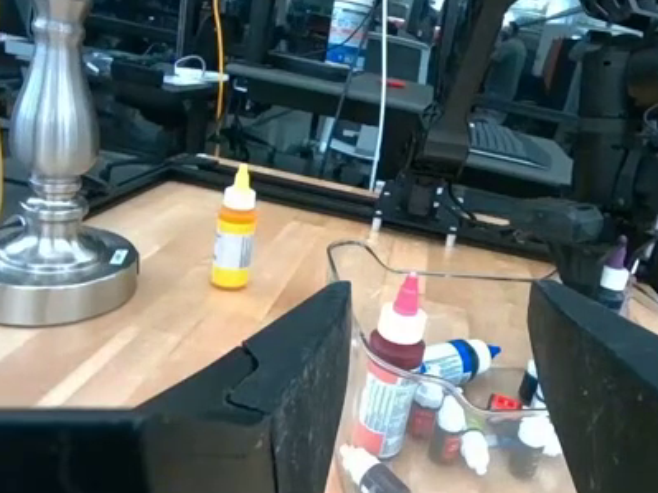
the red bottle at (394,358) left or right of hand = left
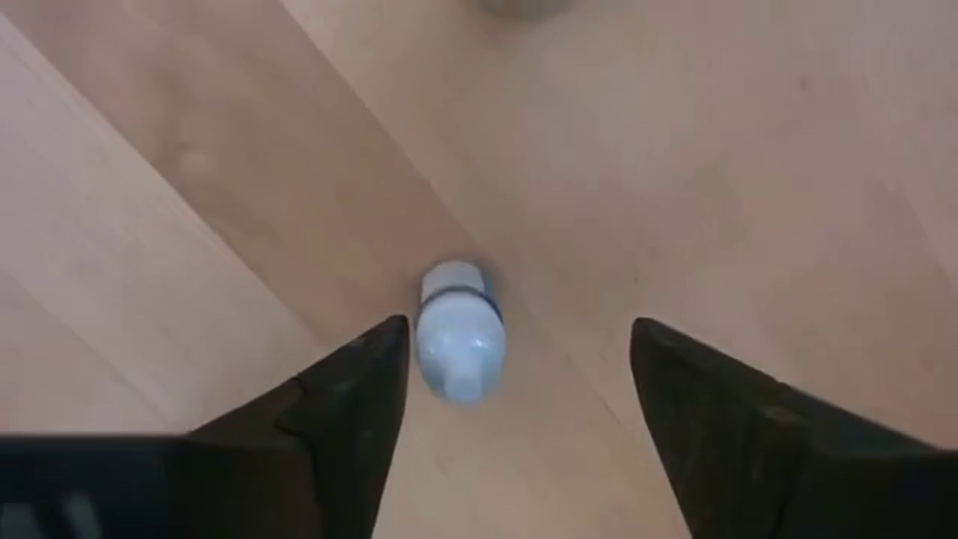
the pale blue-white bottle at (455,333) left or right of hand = left
